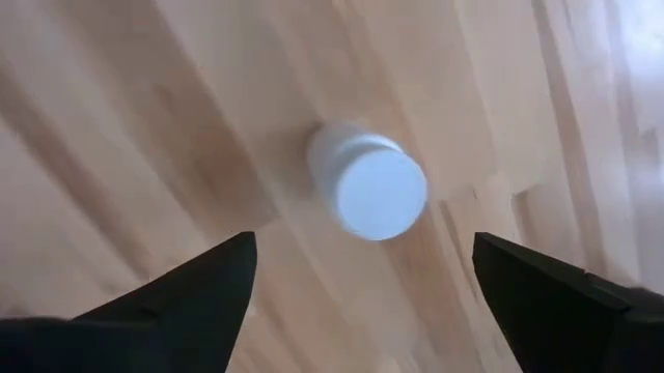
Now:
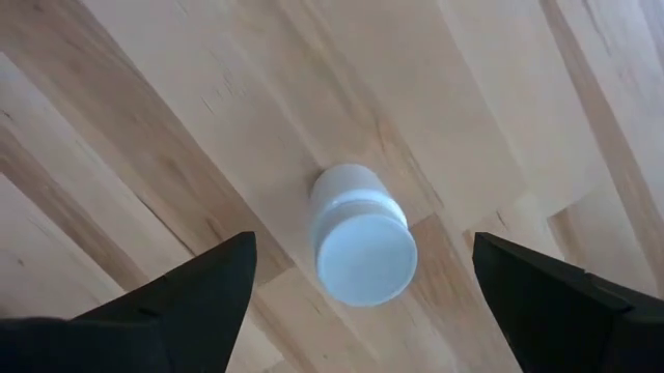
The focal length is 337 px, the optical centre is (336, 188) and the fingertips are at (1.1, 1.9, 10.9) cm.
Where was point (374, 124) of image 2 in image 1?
[376, 85]
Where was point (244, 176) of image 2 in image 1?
[244, 120]
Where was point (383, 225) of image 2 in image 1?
[400, 161]
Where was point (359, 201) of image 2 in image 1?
[372, 143]
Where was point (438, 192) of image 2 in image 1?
[424, 158]
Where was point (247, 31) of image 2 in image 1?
out of view
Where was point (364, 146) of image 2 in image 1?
[365, 105]
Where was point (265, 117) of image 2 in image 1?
[274, 62]
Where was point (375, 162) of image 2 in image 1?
[373, 121]
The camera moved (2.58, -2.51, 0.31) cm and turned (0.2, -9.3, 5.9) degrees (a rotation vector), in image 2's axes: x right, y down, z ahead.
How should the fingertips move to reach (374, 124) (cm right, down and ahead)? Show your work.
In image 1: (376, 85)
Lens distortion: small
With the camera's turn undone = (376, 85) rotated by (-0.2, 9.3, -5.9) degrees = (422, 77)
Shift in x = 422 − 374 = 48 px
Pixels from centre = 422 − 336 = 86 px
Depth = (focal length × move right − pixels from centre × move ahead) / shift = (337 × 2.58 − 86 × 0.31) / 48 = (869.46 − 26.66) / 48 = 842.8 / 48 = 17.6 cm
Right of the camera = (x − centre x) × depth / focal length = (374 − 336) × 17.6 / 337 = 2.0 cm
Down from the camera = (y − centre y) × depth / focal length = (124 − 188) × 17.6 / 337 = -3.3 cm
Offset = (right, down, depth) − fingertips = (2.0, -3.3, 17.6) − (1.1, 1.9, 10.9) = (0.9, -5.2, 6.7) cm
If I closed now, would that point be between the fingertips? no
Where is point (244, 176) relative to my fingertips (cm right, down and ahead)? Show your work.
In image 1: (244, 120)
Lens distortion: small
With the camera's turn undone = (244, 120) rotated by (-0.2, 9.3, -5.9) degrees = (295, 130)
Shift in x = 295 − 244 = 51 px
Pixels from centre = 295 − 336 = -41 px
Depth = (focal length × move right − pixels from centre × move ahead) / shift = (337 × 2.58 − (-41) × 0.31) / 51 = (869.46 − (-12.71)) / 51 = 882.17 / 51 = 17.3 cm
Right of the camera = (x − centre x) × depth / focal length = (244 − 336) × 17.3 / 337 = -4.7 cm
Down from the camera = (y − centre y) × depth / focal length = (176 − 188) × 17.3 / 337 = -0.6 cm
Offset = (right, down, depth) − fingertips = (-4.7, -0.6, 17.3) − (1.1, 1.9, 10.9) = (-5.8, -2.5, 6.4) cm
If I closed now, would that point be between the fingertips? no
